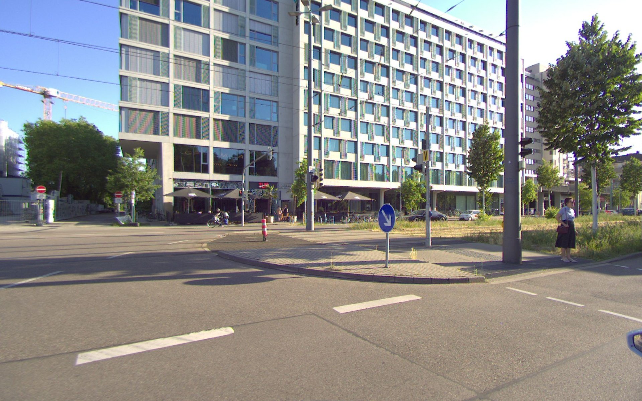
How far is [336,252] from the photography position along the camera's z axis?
8.35 meters

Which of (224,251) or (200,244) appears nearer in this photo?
(224,251)

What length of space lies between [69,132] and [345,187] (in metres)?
67.3

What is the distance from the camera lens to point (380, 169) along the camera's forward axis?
48.5m

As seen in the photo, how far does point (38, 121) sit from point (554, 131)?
96639mm

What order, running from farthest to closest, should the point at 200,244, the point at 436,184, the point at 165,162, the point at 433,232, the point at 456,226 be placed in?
the point at 436,184 > the point at 165,162 > the point at 456,226 > the point at 433,232 > the point at 200,244

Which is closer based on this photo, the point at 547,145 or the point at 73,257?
the point at 73,257

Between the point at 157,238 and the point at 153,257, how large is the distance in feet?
16.4

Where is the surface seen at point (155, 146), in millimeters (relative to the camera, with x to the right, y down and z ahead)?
(-20002, -6511, 39336)

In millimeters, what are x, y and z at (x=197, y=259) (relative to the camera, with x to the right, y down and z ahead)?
(-3044, 1321, 7971)

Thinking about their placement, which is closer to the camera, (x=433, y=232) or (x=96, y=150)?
(x=433, y=232)

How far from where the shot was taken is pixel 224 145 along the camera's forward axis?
3877 cm

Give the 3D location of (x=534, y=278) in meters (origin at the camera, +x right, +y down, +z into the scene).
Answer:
(4.26, 1.48, 6.64)

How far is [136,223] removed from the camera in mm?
29161

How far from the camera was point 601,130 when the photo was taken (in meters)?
11.3

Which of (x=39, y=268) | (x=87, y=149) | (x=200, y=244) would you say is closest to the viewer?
(x=39, y=268)

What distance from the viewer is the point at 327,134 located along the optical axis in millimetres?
43333

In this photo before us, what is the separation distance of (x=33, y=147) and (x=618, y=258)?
98.7m

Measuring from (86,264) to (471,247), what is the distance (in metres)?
10.4

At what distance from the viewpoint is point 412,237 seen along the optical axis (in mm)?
13398

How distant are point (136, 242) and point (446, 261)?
10134 mm

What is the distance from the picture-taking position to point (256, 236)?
1342cm

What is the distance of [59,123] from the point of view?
244ft
